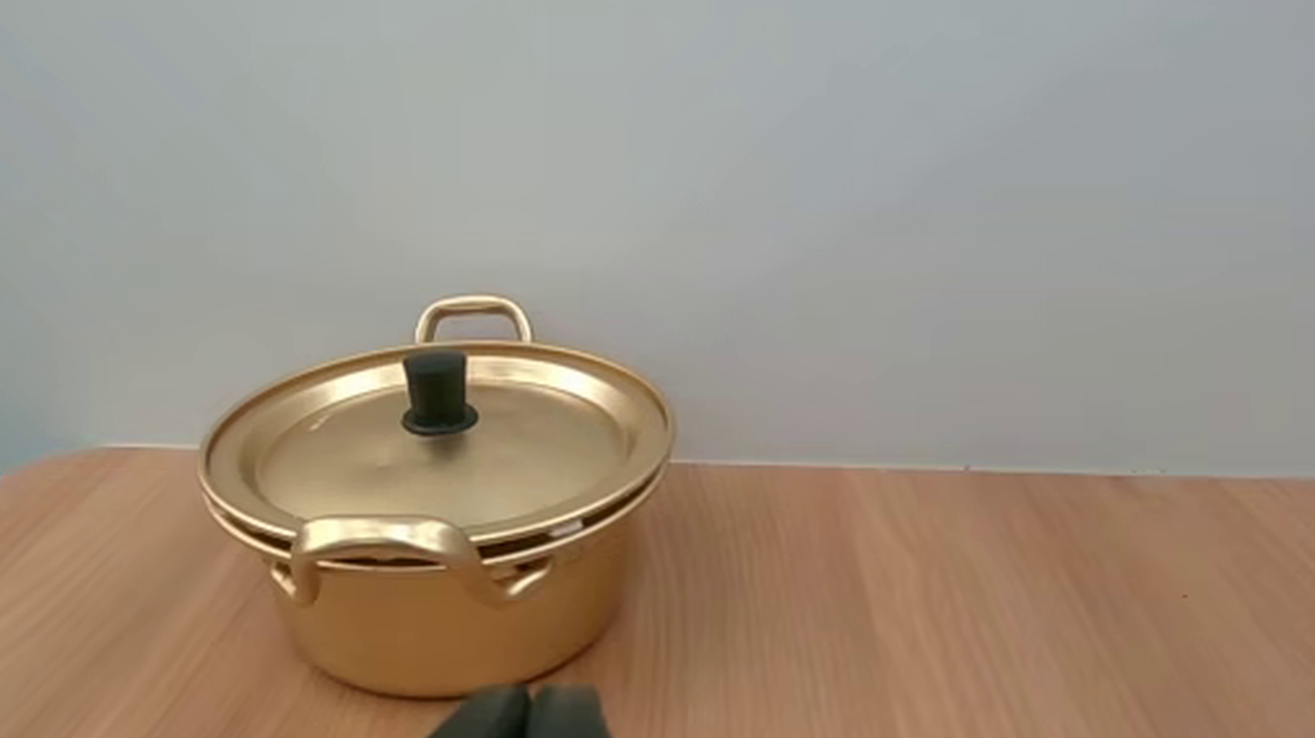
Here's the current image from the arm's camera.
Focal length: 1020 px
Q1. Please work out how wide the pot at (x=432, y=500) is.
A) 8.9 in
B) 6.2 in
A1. B) 6.2 in

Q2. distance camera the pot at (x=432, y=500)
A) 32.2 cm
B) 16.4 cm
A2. A) 32.2 cm

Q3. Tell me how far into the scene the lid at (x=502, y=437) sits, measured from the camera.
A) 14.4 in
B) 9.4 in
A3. A) 14.4 in

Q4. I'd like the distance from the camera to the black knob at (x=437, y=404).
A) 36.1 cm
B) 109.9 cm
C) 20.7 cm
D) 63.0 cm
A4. A) 36.1 cm

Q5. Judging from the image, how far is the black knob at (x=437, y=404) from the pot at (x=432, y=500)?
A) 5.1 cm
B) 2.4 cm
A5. A) 5.1 cm

